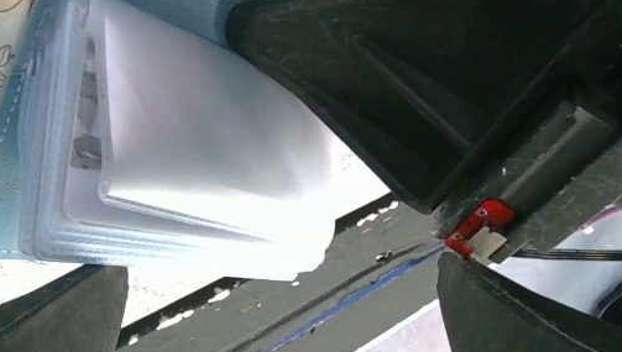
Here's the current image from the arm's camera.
| the spot at 434,36 z-depth (m) | 0.129 |
| the spot at 315,276 observed depth (m) | 0.273 |
| the spot at 328,82 or the spot at 616,75 in front | spot at 616,75 |
| the spot at 286,36 observed depth (m) | 0.149 |
| farther from viewpoint the spot at 298,340 vs the spot at 526,182 | spot at 298,340 |
